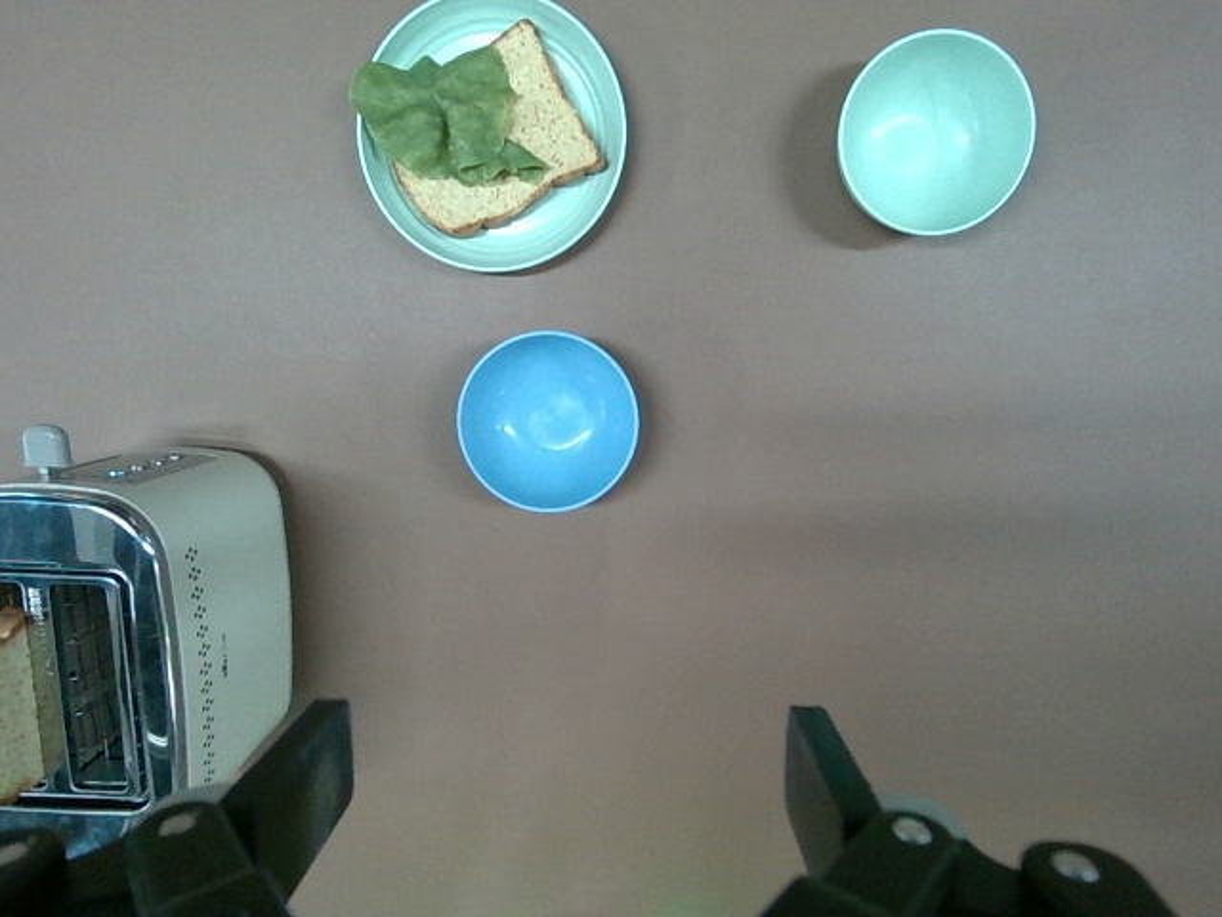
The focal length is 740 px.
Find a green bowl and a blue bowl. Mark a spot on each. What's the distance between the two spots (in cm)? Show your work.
Green bowl: pixel (936, 142), depth ≈ 54.9 cm
Blue bowl: pixel (548, 415), depth ≈ 59.5 cm
Gap in the image plane ≈ 35.6 cm
Depth gap = 59.5 - 54.9 = 4.6 cm
Total distance = sqrt(gap in the image plane^2 + depth gap^2) = sqrt(35.6^2 + 4.6^2) = 35.9 cm
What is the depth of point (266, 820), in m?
0.117
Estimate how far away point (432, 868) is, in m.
0.673
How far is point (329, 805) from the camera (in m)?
0.140
